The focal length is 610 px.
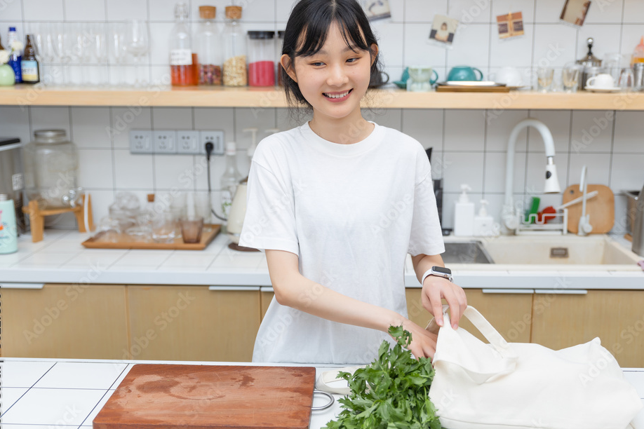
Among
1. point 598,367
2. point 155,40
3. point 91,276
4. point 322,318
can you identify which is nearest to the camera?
point 598,367

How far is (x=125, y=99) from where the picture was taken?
212 cm

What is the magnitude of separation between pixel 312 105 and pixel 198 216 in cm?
115

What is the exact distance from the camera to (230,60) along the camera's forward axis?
228cm

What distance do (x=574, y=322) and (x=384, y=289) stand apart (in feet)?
3.16

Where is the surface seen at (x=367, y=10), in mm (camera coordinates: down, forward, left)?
(-776, 2326, -172)

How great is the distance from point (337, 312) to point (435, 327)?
188mm

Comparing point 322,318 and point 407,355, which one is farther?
point 322,318

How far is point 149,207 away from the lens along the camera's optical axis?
2482mm

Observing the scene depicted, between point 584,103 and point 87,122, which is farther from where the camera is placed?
point 87,122

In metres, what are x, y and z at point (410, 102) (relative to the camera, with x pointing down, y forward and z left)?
(-0.38, 2.09, -0.30)

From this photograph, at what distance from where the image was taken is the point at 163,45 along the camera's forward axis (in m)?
2.40

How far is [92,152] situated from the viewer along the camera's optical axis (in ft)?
8.12

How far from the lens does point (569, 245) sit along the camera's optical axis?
7.62 ft

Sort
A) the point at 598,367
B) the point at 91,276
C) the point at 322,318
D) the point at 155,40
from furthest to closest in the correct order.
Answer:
the point at 155,40, the point at 91,276, the point at 322,318, the point at 598,367

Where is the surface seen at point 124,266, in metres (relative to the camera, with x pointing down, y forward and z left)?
(0.17, 2.04, 0.66)

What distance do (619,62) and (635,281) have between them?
87 centimetres

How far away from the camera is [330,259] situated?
1.30 meters

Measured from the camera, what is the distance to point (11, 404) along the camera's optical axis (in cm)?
108

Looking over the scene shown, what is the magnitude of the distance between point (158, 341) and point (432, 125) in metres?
1.30

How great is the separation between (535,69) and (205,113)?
1.29 meters

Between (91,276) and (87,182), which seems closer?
(91,276)

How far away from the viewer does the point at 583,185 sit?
230 cm
